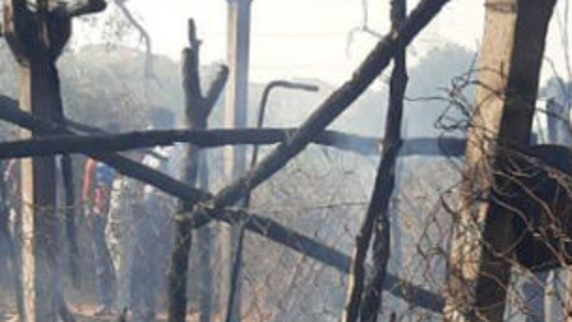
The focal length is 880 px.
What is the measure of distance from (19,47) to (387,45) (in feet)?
6.49

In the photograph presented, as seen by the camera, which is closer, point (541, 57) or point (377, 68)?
point (541, 57)

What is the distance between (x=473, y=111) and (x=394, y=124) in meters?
0.28

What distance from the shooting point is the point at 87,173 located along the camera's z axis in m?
11.6

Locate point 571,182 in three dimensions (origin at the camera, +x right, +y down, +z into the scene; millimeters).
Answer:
(690, 53, 2097)

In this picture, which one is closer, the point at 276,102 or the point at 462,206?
the point at 462,206

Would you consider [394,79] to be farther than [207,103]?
No

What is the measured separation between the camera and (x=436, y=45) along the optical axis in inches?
1563

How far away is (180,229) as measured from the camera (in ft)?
11.3

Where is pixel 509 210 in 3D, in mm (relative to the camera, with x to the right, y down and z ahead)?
(563, 125, 2199)

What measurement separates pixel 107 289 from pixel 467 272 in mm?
9800

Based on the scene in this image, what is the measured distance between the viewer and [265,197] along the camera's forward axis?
1218cm

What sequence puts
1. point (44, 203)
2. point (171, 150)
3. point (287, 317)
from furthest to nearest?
1. point (171, 150)
2. point (287, 317)
3. point (44, 203)

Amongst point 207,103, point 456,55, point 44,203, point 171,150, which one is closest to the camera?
point 44,203

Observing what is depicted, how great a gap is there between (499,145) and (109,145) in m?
1.57

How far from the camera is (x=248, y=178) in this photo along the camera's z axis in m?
3.19

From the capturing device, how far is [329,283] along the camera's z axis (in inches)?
427

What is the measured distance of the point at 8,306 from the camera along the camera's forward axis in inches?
469

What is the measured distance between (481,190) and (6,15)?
8.29 feet

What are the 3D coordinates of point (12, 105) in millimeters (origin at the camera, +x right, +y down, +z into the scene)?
(-1161, -240, 3804)

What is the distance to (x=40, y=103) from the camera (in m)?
3.94

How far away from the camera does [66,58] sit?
30162 millimetres

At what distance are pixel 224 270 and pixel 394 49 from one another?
21.5 feet
